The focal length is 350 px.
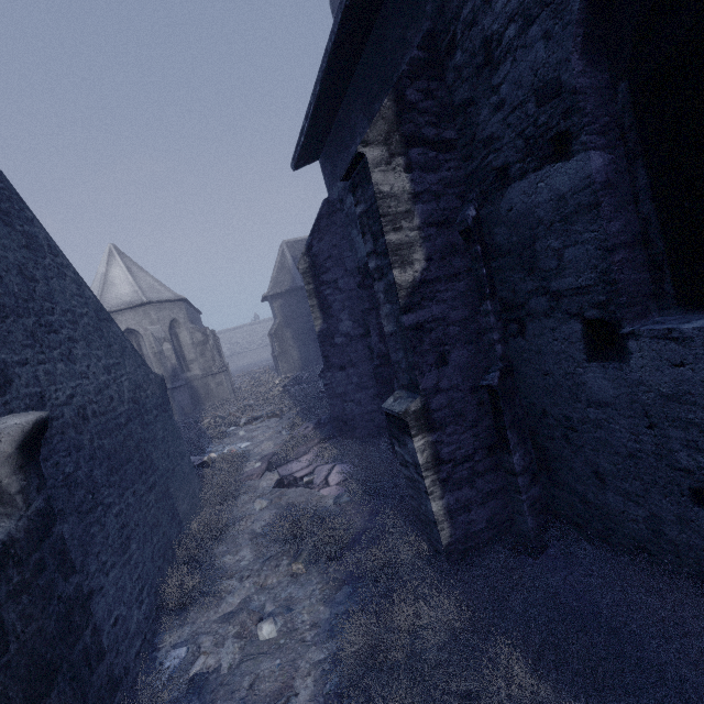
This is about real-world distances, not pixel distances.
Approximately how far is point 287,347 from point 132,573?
26448mm

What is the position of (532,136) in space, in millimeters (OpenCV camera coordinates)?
(1635, -1943, 3180)

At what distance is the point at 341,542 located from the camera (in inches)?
212

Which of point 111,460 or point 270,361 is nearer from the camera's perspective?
point 111,460

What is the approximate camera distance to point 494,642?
283cm

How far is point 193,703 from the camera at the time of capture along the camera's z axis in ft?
11.7

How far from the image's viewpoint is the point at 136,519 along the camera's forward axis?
5.12 meters

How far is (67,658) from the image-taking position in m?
2.77

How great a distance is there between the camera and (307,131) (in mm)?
6781

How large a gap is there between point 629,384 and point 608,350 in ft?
1.06

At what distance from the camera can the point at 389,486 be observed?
637 centimetres

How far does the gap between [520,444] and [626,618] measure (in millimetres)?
1705

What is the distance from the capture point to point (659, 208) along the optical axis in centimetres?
278

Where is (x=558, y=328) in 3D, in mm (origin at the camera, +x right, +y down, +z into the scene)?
(2050, -235, 3498)

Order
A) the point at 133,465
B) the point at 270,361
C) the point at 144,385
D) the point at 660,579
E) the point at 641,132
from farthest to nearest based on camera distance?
the point at 270,361
the point at 144,385
the point at 133,465
the point at 660,579
the point at 641,132

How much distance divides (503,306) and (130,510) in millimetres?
5733

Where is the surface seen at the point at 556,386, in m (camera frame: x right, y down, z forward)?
(2.16, 0.37, 3.72)

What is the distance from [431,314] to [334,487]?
4.80 meters

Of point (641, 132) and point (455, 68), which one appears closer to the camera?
point (641, 132)

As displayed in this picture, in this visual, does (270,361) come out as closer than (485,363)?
No

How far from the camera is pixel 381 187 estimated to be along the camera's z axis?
378 centimetres

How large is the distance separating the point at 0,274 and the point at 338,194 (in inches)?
237

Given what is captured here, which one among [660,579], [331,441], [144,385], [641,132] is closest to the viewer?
[641,132]
